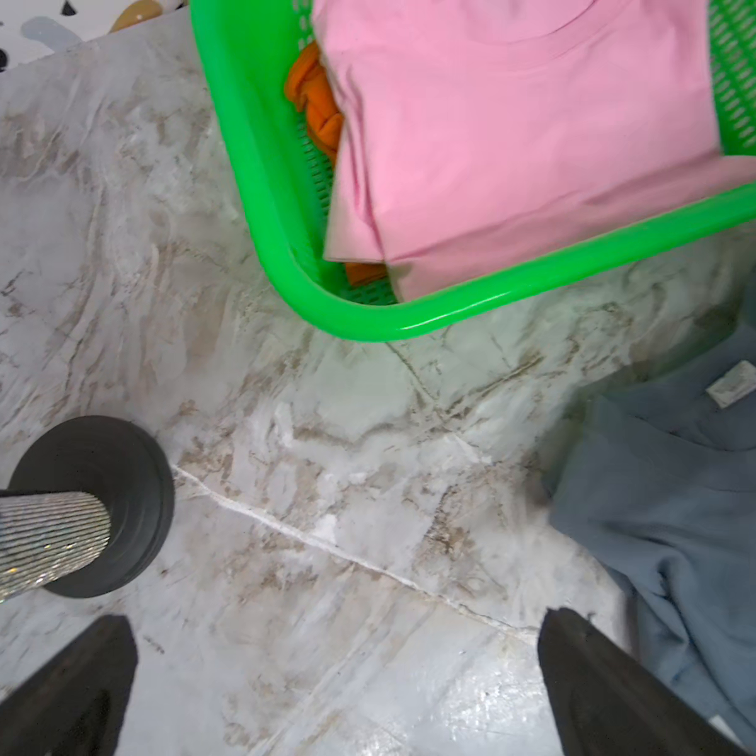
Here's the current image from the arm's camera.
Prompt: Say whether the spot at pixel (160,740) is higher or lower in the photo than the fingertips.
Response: lower

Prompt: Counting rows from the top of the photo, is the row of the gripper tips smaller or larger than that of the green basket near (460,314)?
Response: larger

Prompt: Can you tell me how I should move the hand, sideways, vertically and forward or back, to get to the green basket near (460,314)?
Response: right by 5.9 cm, up by 2.5 cm and forward by 13.8 cm

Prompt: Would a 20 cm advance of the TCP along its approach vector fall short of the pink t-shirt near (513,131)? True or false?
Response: true

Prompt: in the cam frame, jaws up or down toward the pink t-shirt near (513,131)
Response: up

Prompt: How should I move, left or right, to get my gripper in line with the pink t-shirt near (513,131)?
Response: right

